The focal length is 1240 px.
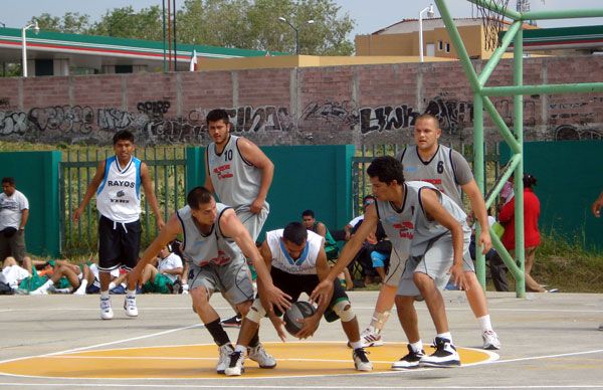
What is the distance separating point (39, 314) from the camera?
48.8 ft

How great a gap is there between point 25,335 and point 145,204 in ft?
33.0

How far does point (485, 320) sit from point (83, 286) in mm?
9857

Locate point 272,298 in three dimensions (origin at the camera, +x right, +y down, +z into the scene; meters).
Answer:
(-0.21, 0.74, 8.87)

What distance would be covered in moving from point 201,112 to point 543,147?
695 inches

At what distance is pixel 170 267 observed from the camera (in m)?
19.0

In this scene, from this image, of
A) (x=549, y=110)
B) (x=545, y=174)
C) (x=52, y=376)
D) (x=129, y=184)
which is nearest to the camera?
(x=52, y=376)

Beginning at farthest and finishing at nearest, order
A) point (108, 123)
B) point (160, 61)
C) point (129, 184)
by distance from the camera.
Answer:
point (160, 61)
point (108, 123)
point (129, 184)

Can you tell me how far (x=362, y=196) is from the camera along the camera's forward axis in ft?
68.6

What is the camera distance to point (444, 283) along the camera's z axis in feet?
30.5

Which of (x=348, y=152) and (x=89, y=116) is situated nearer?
(x=348, y=152)

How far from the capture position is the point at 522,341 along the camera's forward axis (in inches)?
426

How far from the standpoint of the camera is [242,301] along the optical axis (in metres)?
9.72

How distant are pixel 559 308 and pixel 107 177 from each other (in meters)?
5.30

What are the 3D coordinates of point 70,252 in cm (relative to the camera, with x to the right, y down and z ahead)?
(-426, 107, 2281)

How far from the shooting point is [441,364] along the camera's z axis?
8961mm

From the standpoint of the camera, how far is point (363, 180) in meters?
20.3

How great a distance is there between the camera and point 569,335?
37.0 feet

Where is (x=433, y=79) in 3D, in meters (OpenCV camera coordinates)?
(3.55, -3.09, 33.25)

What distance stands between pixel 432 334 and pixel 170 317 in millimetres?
3525

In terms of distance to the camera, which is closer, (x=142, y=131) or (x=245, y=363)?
(x=245, y=363)

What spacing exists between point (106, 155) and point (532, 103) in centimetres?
1382

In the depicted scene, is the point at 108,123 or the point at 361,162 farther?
the point at 108,123
